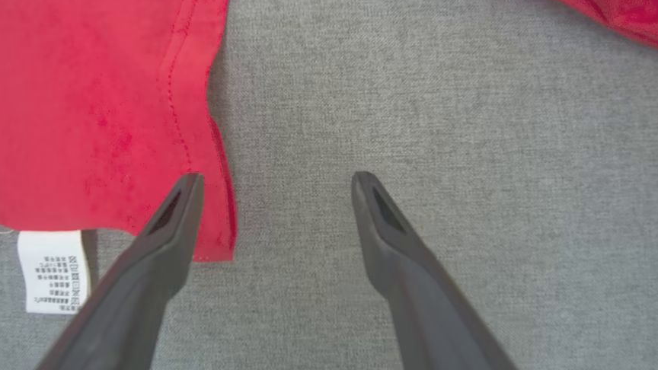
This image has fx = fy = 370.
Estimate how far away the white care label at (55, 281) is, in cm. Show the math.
Physical size: about 3.1 cm
Opposite edges: (55, 232), (55, 314)
Apparent size = 314 - 232 = 82 px
Distance from the camera = focal length * physical size / apparent size = 370 * 3.1 / 82 = 14.0 cm
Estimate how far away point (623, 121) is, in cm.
13.2
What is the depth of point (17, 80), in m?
0.15
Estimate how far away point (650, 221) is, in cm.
12.7
